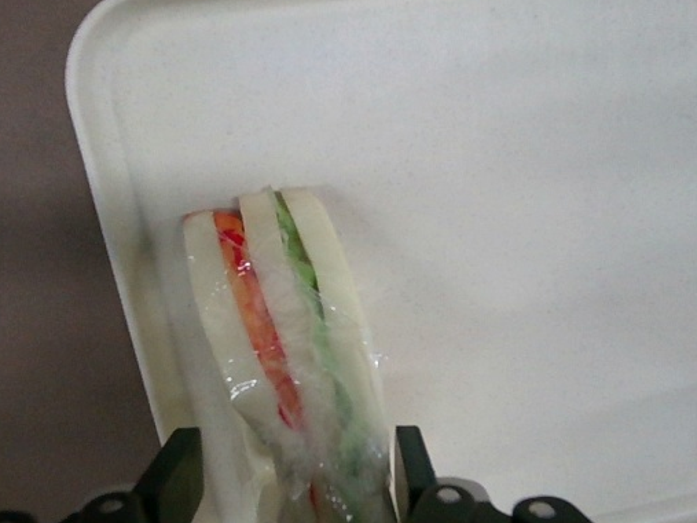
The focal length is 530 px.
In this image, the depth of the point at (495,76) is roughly 0.200 m.
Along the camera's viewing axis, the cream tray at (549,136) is 0.206 m out.
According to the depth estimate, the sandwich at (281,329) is 0.165 m from the camera.
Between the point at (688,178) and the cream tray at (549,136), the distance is 0.065 m.
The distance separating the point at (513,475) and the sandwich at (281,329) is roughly 0.142 m.
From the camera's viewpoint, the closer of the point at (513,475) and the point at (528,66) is the point at (528,66).
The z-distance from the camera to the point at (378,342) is 0.216 m.
